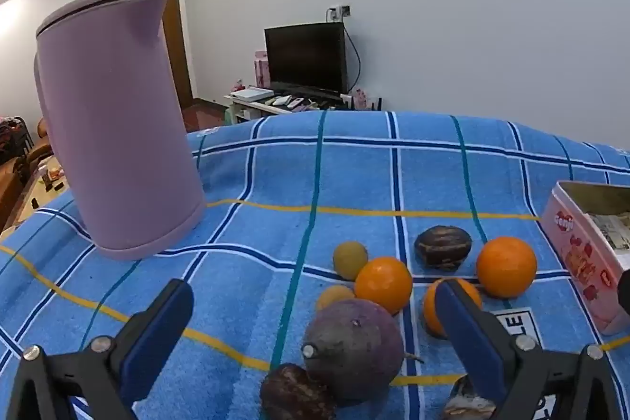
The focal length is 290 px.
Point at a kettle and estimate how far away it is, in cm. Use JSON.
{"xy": [106, 91], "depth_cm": 16.3}
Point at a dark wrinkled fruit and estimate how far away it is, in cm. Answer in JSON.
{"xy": [298, 404], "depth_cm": 10.0}
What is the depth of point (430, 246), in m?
0.192
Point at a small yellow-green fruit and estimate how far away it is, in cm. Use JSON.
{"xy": [351, 256], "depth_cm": 19.4}
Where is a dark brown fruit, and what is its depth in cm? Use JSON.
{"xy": [443, 247], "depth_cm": 18.7}
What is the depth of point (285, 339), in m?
0.159
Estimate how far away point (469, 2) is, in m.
0.940
